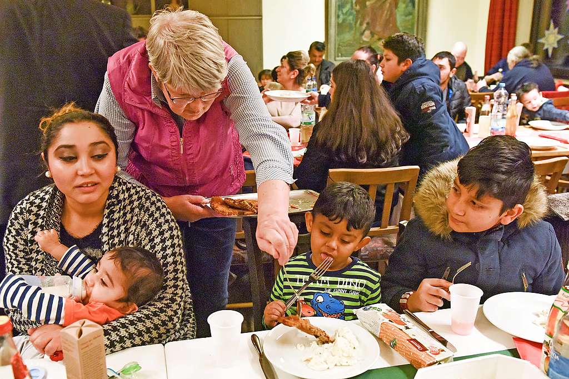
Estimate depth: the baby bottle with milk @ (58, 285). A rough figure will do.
6 feet
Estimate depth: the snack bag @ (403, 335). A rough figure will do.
6 feet
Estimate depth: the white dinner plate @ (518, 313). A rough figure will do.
6 feet
